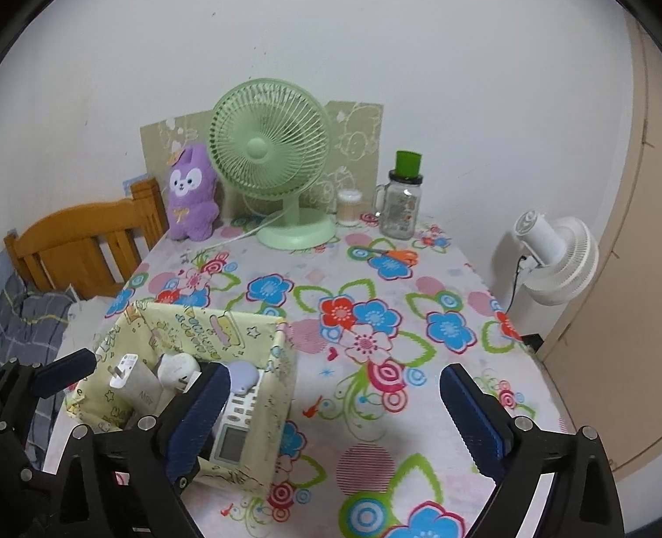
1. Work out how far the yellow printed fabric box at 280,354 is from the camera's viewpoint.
Close to 0.214 meters.
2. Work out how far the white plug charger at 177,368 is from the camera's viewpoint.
Close to 0.251 meters.
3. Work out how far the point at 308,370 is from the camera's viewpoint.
Close to 0.304 meters.
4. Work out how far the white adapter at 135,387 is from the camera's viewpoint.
Close to 0.205 meters.
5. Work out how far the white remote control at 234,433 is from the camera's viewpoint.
Close to 0.207 meters.
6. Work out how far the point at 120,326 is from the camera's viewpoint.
Close to 0.225 meters.
